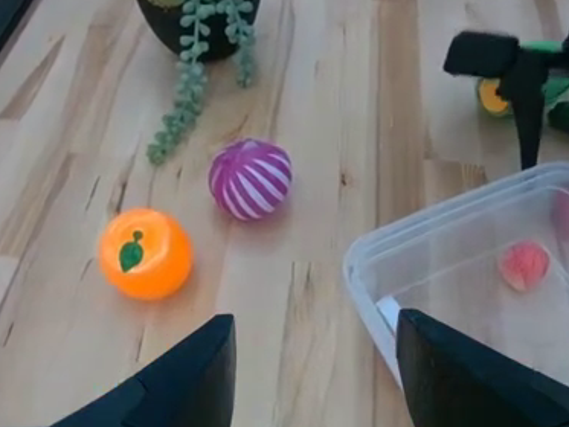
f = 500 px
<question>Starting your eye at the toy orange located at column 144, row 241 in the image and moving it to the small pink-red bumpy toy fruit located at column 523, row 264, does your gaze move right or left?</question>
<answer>Right.</answer>
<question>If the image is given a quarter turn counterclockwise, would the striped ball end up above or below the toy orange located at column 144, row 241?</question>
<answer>Above.</answer>
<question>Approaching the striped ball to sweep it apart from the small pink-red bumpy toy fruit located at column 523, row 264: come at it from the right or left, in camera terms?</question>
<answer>Right.</answer>
